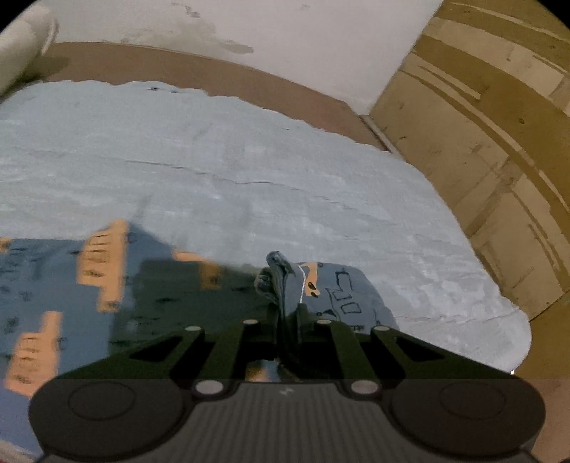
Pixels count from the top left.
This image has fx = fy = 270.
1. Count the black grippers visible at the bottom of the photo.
There is one black gripper.
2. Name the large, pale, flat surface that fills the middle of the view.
A bed with a pale sheet
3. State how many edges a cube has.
A cube has 12 edges.
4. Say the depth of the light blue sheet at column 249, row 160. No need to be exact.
40 centimeters
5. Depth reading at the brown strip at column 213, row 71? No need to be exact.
84 centimeters
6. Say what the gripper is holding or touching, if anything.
It is touching a bunched-up piece of dark blue fabric.
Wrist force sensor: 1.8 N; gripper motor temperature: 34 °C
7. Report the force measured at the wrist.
1.8 N
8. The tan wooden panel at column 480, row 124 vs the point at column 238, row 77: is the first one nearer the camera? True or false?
true
